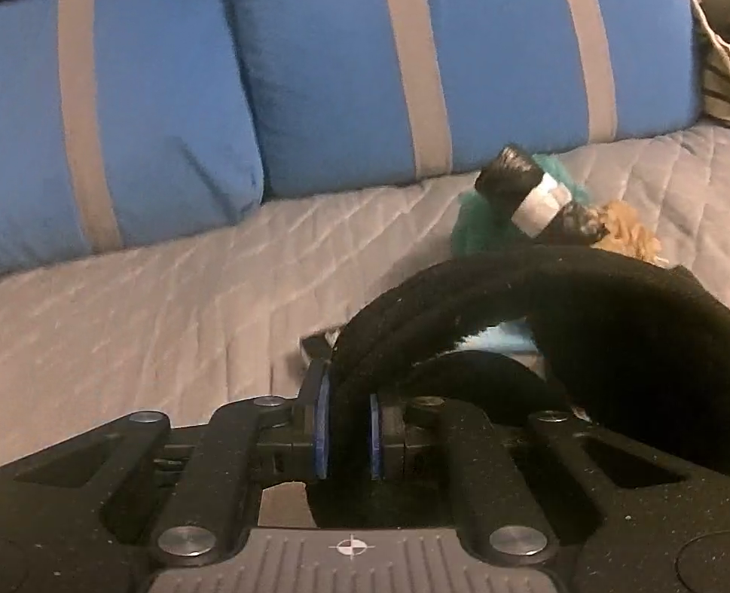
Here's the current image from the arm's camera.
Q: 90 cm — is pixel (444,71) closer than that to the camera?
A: Yep.
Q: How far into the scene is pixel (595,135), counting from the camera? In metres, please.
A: The depth of pixel (595,135) is 0.598 m.
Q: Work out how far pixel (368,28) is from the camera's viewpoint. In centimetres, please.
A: Pixel (368,28) is at a depth of 53.9 cm.
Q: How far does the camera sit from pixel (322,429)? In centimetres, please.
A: Pixel (322,429) appears at a camera distance of 10.0 cm.
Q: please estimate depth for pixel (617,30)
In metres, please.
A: Pixel (617,30) has a depth from the camera of 0.554 m.
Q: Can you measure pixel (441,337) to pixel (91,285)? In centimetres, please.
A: A string stretched from pixel (441,337) to pixel (91,285) would measure 51.9 cm.
